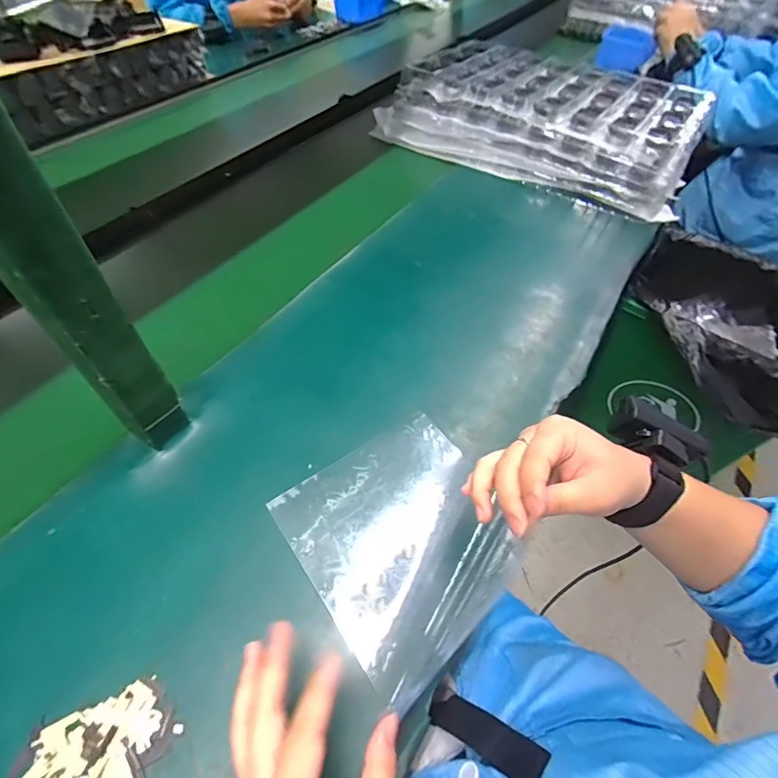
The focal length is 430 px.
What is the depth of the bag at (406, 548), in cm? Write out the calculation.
Opposite edges: (287, 489), (412, 707)
Actual size ~ 21.3 cm
Size in the image = sqrt((412 - 287)**2 + (707 - 489)**2) = 251 px
Distance = focal length * actual size / size in the image = 430 * 21.3 / 251 = 36.5 cm
